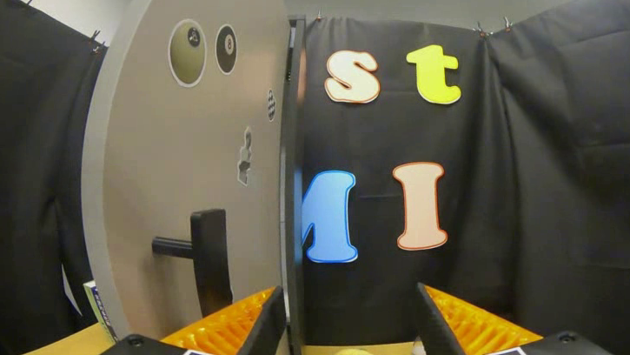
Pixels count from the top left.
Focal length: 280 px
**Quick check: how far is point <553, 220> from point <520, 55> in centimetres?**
60.3 cm

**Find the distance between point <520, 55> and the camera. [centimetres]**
65.5 cm

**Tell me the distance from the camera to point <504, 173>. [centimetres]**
71.9 cm

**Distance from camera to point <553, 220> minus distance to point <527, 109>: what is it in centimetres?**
-10.0 cm

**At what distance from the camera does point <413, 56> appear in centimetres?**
85.5 cm

